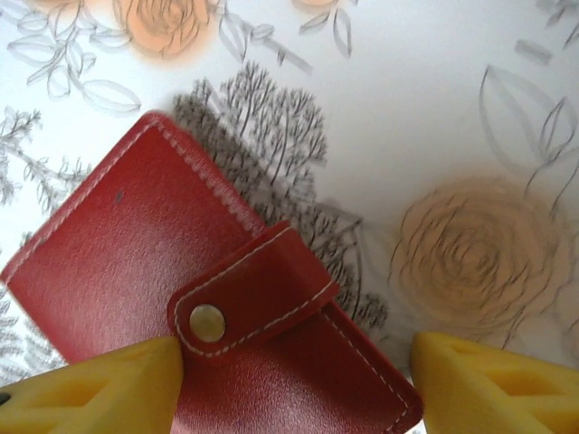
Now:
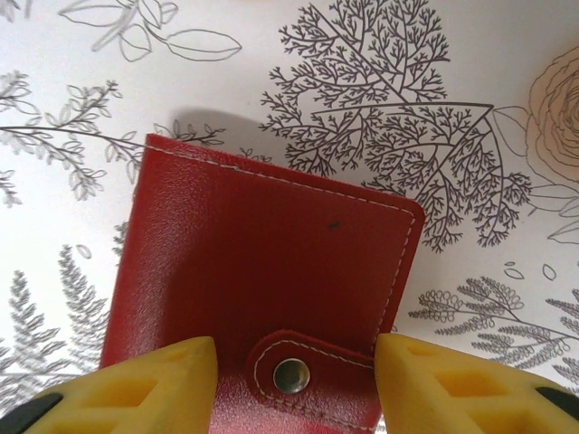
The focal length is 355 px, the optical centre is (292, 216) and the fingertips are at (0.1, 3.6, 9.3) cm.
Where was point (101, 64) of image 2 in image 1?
[31, 95]
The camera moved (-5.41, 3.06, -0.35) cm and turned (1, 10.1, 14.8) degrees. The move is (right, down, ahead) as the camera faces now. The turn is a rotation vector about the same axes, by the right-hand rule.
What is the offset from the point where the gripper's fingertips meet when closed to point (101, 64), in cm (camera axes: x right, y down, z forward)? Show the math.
Same point in image 1: (31, 95)
Lens distortion: small
Corrected for the turn = (31, 95) rotated by (-1, -10.1, -14.8) degrees = (-106, 173)
Shift in x = -106 − 101 = -207 px
Pixels from centre = -106 − 292 = -398 px
Depth = (focal length × move right − pixels from centre × move ahead) / shift = (355 × (-5.41) − (-398) × (-0.35)) / (-207) = (-1920.55 − 139.3) / (-207) = -2059.85 / (-207) = 10.0 cm
Right of the camera = (x − centre x) × depth / focal length = (101 − 292) × 10.0 / 355 = -5.4 cm
Down from the camera = (y − centre y) × depth / focal length = (64 − 216) × 10.0 / 355 = -4.3 cm
From the fingertips = (right, down, depth) − fingertips = (-5.4, -4.3, 10.0) − (0.1, 3.6, 9.3) = (-5.5, -7.9, 0.7) cm
Would closing now pinch that exact spot? no
